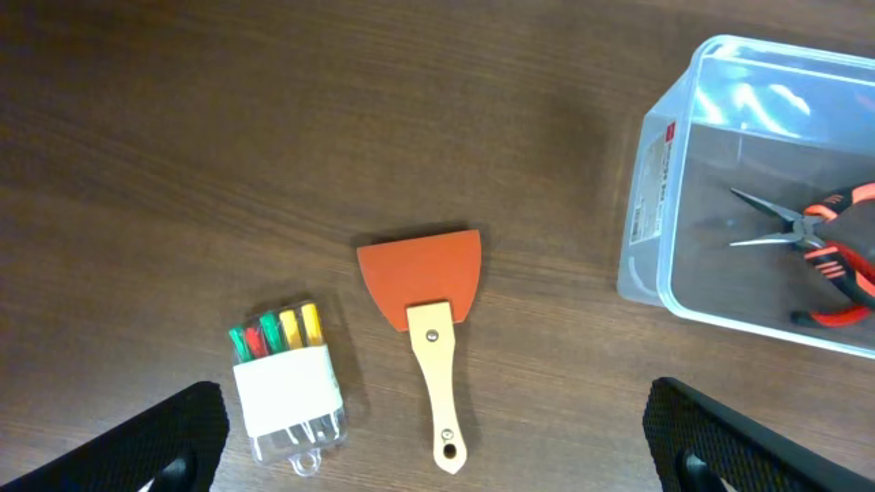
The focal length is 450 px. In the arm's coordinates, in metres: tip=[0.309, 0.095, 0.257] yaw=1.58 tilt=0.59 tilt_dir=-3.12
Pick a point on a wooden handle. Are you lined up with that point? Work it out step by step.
Wooden handle: pixel (429, 319)
Where the gripper would land: (440, 334)
Gap right in the image: about -0.008 m
Gap up in the image: about 0.012 m
Image right, in the arm's axes = (cos(yaw), sin(yaw)) = (cos(1.58), sin(1.58)) = (-0.009, 1.000)
Image up, in the arm's axes = (-sin(yaw), cos(yaw)) = (-1.000, -0.009)
Move = gap right * image right + gap up * image up = -0.008 * (-0.009, 1.000) + 0.012 * (-1.000, -0.009) = (-0.012, -0.008) m
Target = tip + move = (0.309, 0.095) + (-0.012, -0.008) = (0.297, 0.087) m
Distance to move = sqrt((-0.012)^2 + (-0.008)^2) = 0.014 m
Lined up (within 0.02 m)? 0.014 < 0.02, so yes
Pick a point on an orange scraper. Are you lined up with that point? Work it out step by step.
Orange scraper: pixel (420, 272)
Where the gripper would land: (440, 334)
Gap right in the image: about -0.017 m
Gap up in the image: about 0.048 m
Image right, in the arm's axes = (cos(yaw), sin(yaw)) = (cos(1.58), sin(1.58)) = (-0.009, 1.000)
Image up, in the arm's axes = (-sin(yaw), cos(yaw)) = (-1.000, -0.009)
Move = gap right * image right + gap up * image up = -0.017 * (-0.009, 1.000) + 0.048 * (-1.000, -0.009) = (-0.048, -0.017) m
Target = tip + move = (0.309, 0.095) + (-0.048, -0.017) = (0.261, 0.078) m
Distance to move = sqrt((-0.048)^2 + (-0.017)^2) = 0.051 m
Lined up (within 0.02 m)? 0.051 >= 0.02, so no
